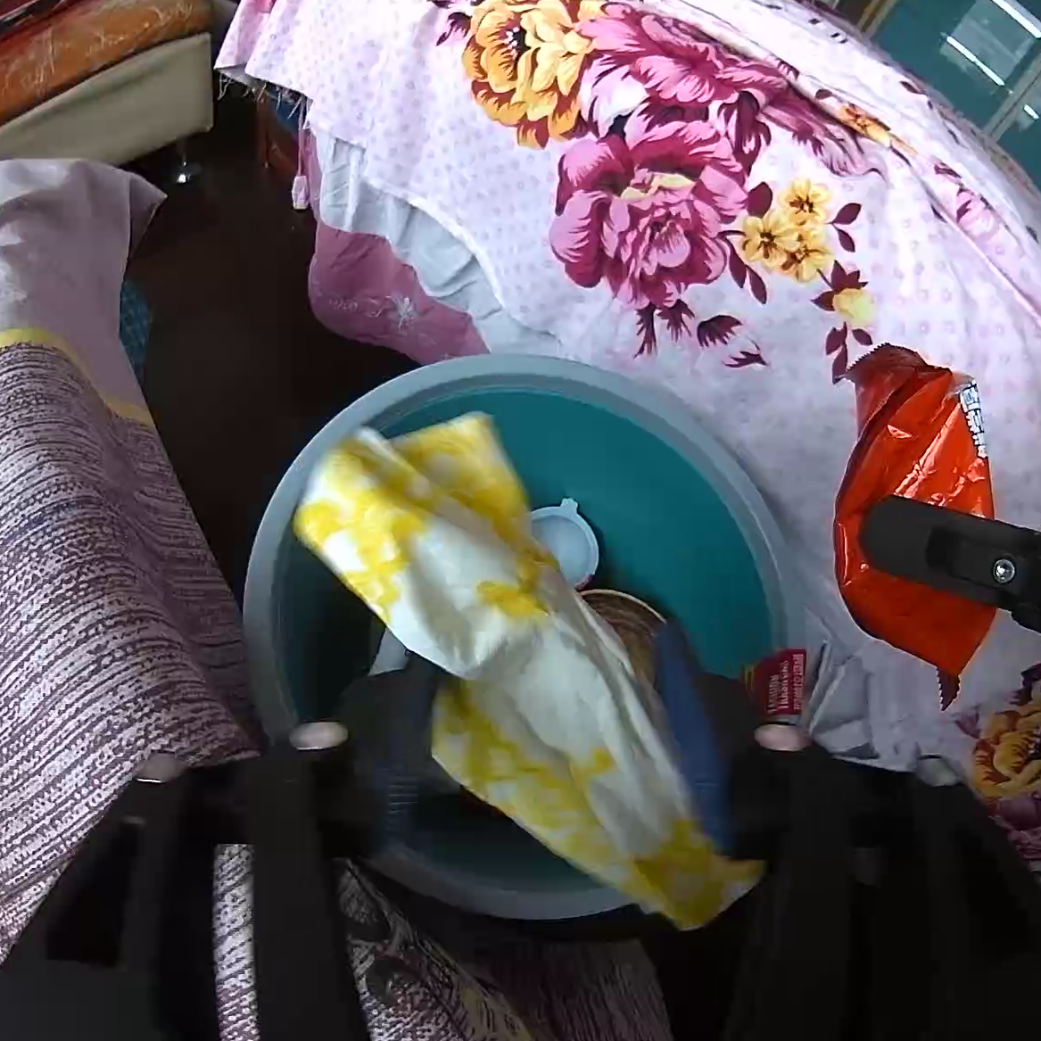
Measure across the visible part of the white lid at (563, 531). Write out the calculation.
Physical size ≈ 5.0 cm
Endpoints: (547, 506), (593, 576)
Apparent size = √((593 - 547)² + (576 - 506)²) = 84 px
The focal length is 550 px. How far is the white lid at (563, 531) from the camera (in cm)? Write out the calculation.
Distance from the camera = focal length × physical size / apparent size = 550 × 5.0 / 84 = 32.7 cm
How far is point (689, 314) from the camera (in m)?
0.259
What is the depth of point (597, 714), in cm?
10.8
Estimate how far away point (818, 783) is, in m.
0.065
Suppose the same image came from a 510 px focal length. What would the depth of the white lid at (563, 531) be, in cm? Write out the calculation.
Distance from the camera = focal length × physical size / apparent size = 510 × 5.0 / 84 = 30.4 cm
